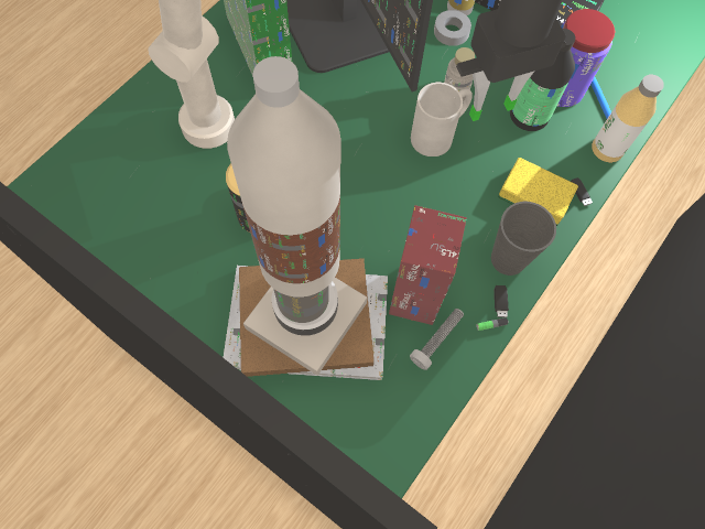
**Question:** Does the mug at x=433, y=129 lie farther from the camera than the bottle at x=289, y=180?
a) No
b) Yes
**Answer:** b

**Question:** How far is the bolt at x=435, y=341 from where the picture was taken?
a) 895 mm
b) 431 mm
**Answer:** a

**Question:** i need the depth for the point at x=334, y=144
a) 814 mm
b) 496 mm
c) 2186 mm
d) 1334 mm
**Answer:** b

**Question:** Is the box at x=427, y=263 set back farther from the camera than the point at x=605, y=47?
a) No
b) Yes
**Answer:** a

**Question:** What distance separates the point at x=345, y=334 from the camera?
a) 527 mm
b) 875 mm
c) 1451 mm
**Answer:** b

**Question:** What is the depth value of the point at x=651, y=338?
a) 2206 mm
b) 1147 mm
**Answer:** b

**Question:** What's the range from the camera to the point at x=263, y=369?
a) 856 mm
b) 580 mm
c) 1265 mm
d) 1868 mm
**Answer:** a

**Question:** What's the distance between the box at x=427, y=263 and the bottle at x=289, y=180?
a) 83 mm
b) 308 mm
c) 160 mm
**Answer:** b

